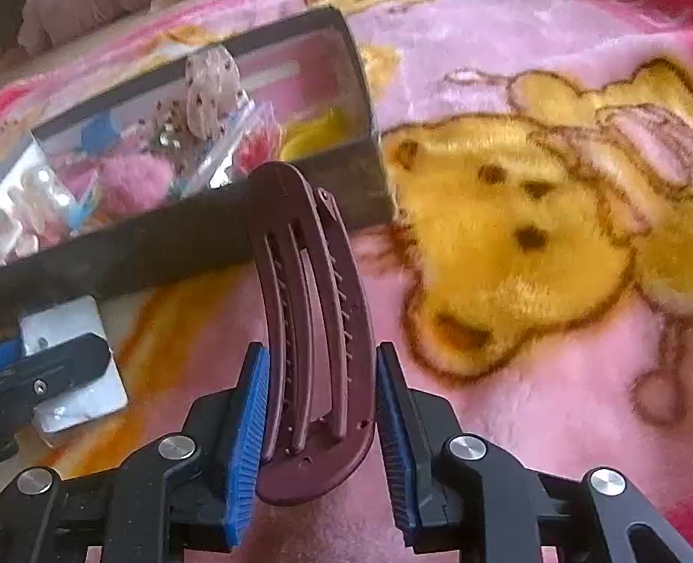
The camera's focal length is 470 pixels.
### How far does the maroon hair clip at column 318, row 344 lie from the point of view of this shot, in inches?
4.9 in

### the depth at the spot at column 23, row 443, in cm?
16.8 cm

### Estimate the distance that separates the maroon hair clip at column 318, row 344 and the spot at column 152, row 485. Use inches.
2.5 in

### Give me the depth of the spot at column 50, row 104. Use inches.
21.1 in

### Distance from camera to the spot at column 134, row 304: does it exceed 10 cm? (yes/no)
yes

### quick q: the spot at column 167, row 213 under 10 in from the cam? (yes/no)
yes

